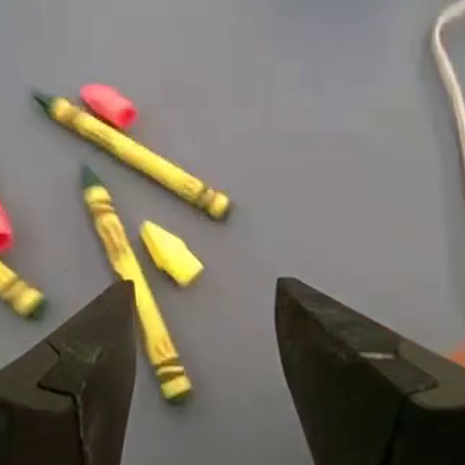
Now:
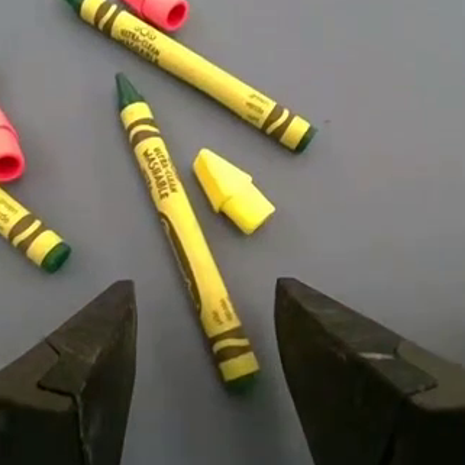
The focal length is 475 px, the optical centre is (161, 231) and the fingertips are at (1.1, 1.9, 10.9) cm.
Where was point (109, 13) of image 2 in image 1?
[75, 116]
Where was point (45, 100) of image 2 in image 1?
[26, 185]
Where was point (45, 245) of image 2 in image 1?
[27, 299]
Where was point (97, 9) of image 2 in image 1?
[66, 113]
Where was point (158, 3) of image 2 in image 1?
[113, 107]
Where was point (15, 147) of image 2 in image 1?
[4, 223]
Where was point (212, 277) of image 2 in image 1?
[155, 320]
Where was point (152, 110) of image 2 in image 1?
[109, 192]
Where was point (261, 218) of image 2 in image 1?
[193, 274]
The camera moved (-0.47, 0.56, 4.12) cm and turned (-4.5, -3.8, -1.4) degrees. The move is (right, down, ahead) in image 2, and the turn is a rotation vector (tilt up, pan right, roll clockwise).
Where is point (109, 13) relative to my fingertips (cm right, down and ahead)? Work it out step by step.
Same point in image 1: (75, 116)
Lens distortion: small
Corrected for the turn = (75, 116) rotated by (4.5, 3.8, 1.4) degrees = (109, 75)
Disparity in y = 75 − 13 = 62 px
Pixels from centre = 75 − 231 = -156 px
Depth = (focal length × move down − pixels from centre × move ahead) / disparity = (475 × 0.56 − (-156) × 4.12) / 62 = (266 − (-642.72)) / 62 = 908.72 / 62 = 14.7 cm
Right of the camera = (x − centre x) × depth / focal length = (109 − 161) × 14.7 / 475 = -1.6 cm
Down from the camera = (y − centre y) × depth / focal length = (13 − 231) × 14.7 / 475 = -6.7 cm
Offset = (right, down, depth) − fingertips = (-1.6, -6.7, 14.7) − (1.1, 1.9, 10.9) = (-2.7, -8.6, 3.8) cm
Between the fingers? no
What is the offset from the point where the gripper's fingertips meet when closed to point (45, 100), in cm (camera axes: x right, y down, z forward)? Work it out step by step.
Same point in image 1: (26, 185)
Lens distortion: small
Corrected for the turn = (26, 185) rotated by (4.5, 3.8, 1.4) degrees = (60, 145)
Disparity in y = 145 − 100 = 45 px
Pixels from centre = 145 − 231 = -86 px
Depth = (focal length × move down − pixels from centre × move ahead) / disparity = (475 × 0.56 − (-86) × 4.12) / 45 = (266 − (-354.32)) / 45 = 620.32 / 45 = 13.8 cm
Right of the camera = (x − centre x) × depth / focal length = (45 − 161) × 13.8 / 475 = -3.4 cm
Down from the camera = (y − centre y) × depth / focal length = (100 − 231) × 13.8 / 475 = -3.8 cm
Offset = (right, down, depth) − fingertips = (-3.4, -3.8, 13.8) − (1.1, 1.9, 10.9) = (-4.5, -5.7, 2.9) cm
Between the fingers? no
